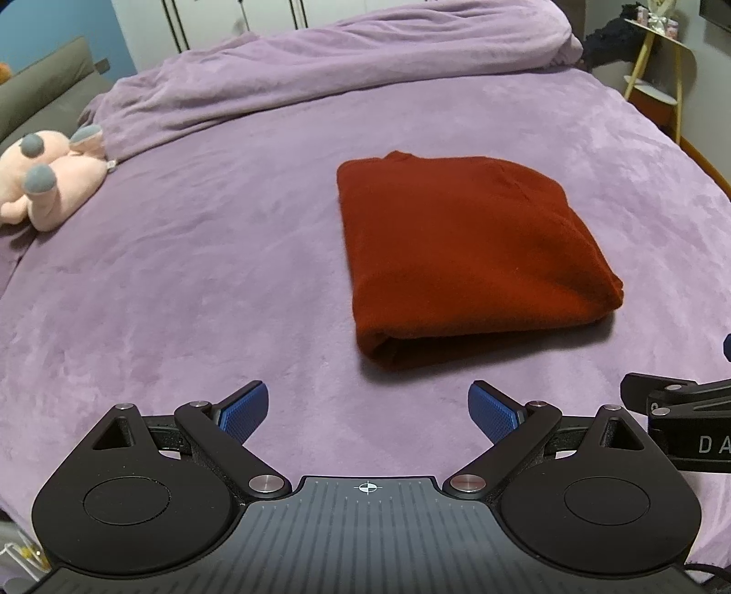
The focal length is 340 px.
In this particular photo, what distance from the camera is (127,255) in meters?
0.412

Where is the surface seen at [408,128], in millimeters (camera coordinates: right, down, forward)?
(69, -279, 496)

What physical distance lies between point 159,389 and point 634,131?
32.70 inches

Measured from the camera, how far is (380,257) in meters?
0.247

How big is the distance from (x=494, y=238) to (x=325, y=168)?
289 mm

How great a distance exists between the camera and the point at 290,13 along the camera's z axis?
1.445 meters

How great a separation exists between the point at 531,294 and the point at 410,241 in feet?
0.325

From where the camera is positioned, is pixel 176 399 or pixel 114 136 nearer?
pixel 176 399

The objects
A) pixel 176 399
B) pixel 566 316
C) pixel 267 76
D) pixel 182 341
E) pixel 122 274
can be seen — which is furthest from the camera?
pixel 267 76

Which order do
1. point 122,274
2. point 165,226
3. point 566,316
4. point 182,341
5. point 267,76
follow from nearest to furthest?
point 566,316 < point 182,341 < point 122,274 < point 165,226 < point 267,76

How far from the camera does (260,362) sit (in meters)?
0.275

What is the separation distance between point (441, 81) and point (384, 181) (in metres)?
0.488

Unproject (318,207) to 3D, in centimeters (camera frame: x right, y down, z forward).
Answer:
(-5.7, -11.4, 39.9)

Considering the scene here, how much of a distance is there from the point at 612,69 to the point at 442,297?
2436 millimetres

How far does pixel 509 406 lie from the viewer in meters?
0.105

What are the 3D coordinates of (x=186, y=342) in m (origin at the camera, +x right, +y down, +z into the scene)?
(-0.176, 0.039, 0.300)

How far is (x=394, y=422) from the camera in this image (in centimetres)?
22.8

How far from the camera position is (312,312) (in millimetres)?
299

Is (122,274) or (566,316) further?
(122,274)

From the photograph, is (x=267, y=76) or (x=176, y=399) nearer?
(x=176, y=399)

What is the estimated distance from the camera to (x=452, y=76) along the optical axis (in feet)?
2.055

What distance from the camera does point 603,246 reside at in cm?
29.7

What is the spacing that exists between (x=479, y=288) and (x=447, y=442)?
10.8cm
